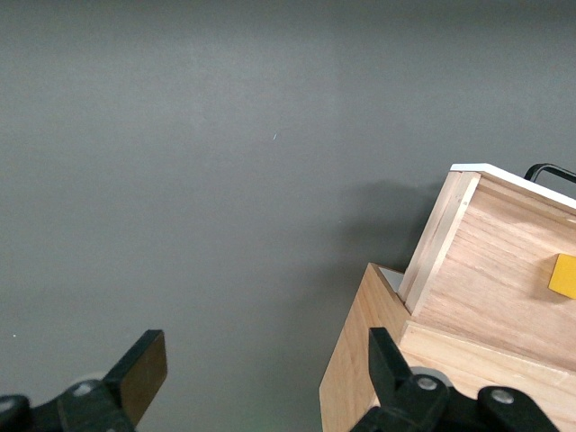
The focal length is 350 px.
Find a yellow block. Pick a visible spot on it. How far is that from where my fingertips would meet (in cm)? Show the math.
Where the fingertips would meet: at (268, 351), depth ≈ 16.4 cm
Yellow block: at (562, 283), depth ≈ 43.9 cm
Forward = object depth − fingertip depth = 43.9 − 16.4 = 27.5 cm
Right of the fingertips ≈ 35.6 cm
Down from the fingertips ≈ 1.8 cm
Total distance = √(forward² + right² + down²) = √(27.5² + 35.6² + 1.8²) = 45.0 cm
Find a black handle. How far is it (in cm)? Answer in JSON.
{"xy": [536, 168], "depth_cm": 40.4}
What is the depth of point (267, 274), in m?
0.589
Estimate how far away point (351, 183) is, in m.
0.553
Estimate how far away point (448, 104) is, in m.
0.525
